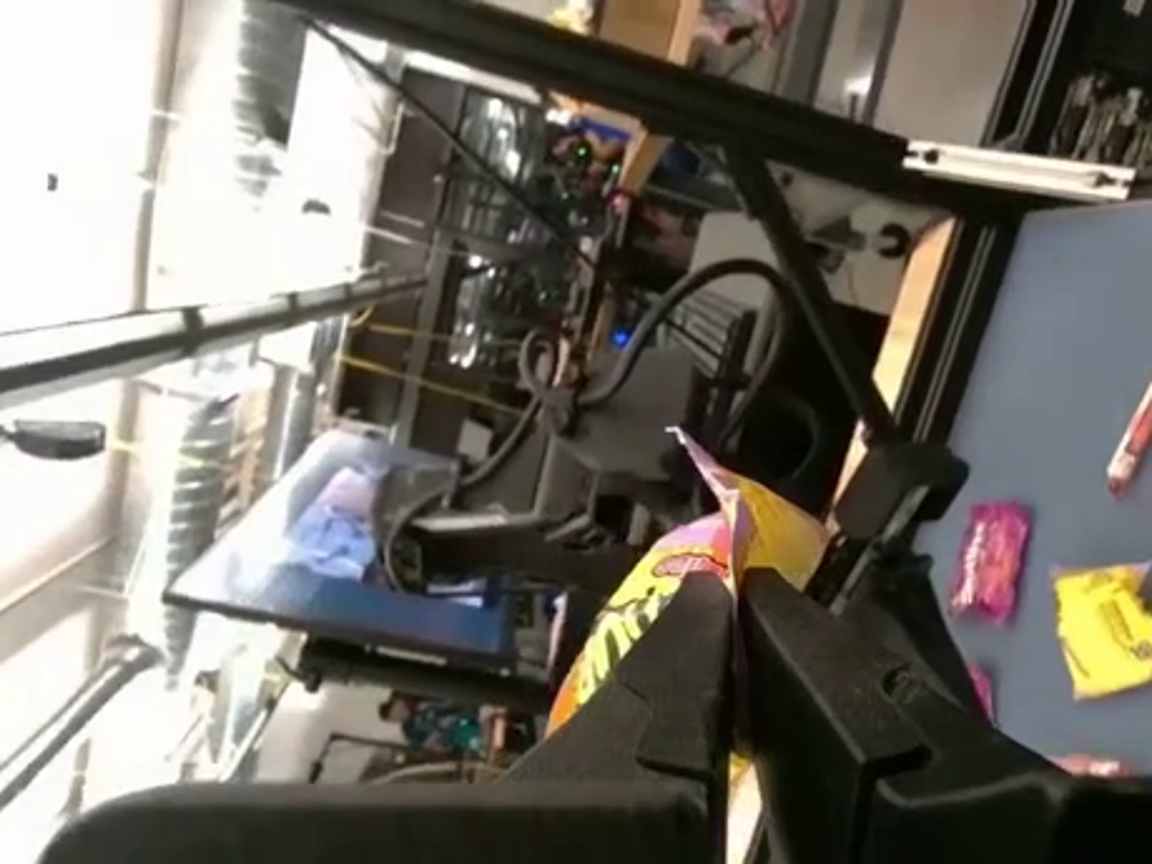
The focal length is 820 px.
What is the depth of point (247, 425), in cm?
461.0
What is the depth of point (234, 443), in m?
4.606
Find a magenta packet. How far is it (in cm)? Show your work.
Pixel: (1002, 518)
Opposite edges: (979, 613), (1000, 502)
Apparent size = sqrt((1000 - 979)^2 + (613 - 502)^2) = 113 px
True size: about 7.6 cm
Depth = focal length * true size / apparent size = 820 * 7.6 / 113 = 55.2 cm
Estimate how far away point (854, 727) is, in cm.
6.5
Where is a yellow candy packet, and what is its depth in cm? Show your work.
Pixel: (1118, 651)
Opposite edges: (1098, 568), (1131, 687)
Apparent size = sqrt((1131 - 1098)^2 + (687 - 568)^2) = 123 px
True size: about 6.1 cm
Depth = focal length * true size / apparent size = 820 * 6.1 / 123 = 40.7 cm
